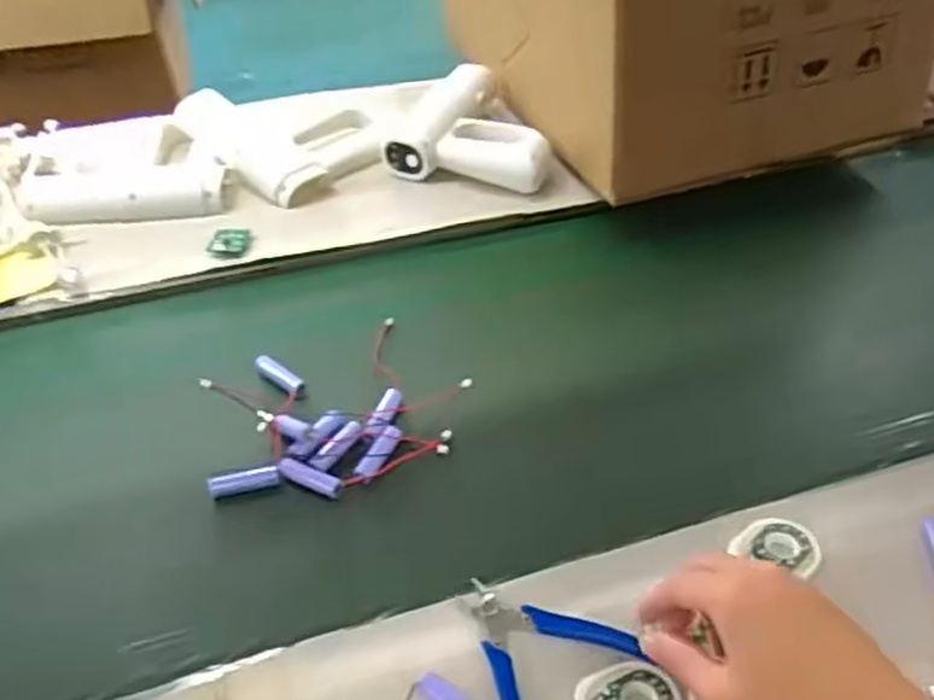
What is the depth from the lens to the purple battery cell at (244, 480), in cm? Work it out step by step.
Edges: (207, 489), (279, 472)
Physical size across the view ≈ 5.5 cm
Size in the image = sqrt((279 - 207)^2 + (489 - 472)^2) = 74 px
Focal length ≈ 830 px
Distance from the camera = focal length * physical size / size in the image = 830 * 5.5 / 74 = 61.7 cm
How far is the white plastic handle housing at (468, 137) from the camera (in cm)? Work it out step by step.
Edges: (382, 147), (551, 148)
Physical size across the view ≈ 19.4 cm
Size in the image = sqrt((551 - 382)^2 + (148 - 147)^2) = 169 px
Distance from the camera = focal length * physical size / size in the image = 830 * 19.4 / 169 = 95.3 cm
